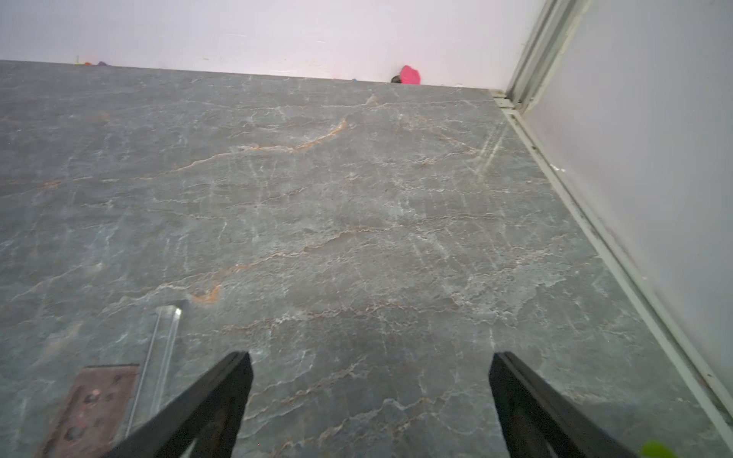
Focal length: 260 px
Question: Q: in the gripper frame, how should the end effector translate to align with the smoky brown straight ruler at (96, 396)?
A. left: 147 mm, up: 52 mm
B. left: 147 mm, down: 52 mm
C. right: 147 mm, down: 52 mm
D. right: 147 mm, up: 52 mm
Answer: B

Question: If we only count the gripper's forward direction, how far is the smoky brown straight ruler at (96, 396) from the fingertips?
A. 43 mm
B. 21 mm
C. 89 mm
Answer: B

